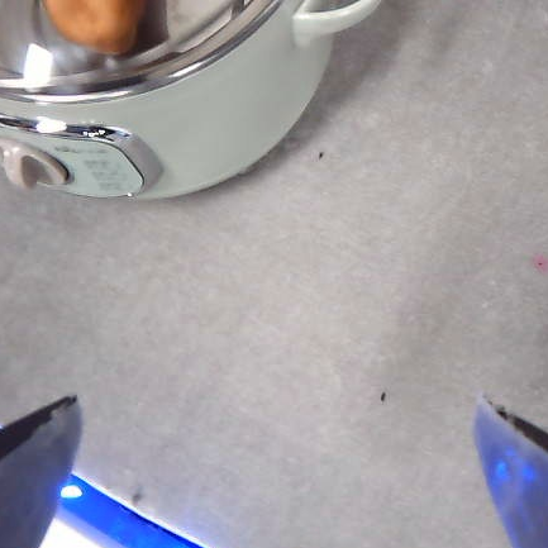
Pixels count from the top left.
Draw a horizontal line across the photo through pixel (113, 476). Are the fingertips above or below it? above
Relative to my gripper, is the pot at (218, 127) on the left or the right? left
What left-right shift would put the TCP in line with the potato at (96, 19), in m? 0.099 meters to the left
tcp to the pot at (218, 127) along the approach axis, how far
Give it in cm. 20.1 centimeters
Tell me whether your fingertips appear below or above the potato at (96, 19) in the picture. below
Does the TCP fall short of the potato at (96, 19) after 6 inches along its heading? yes
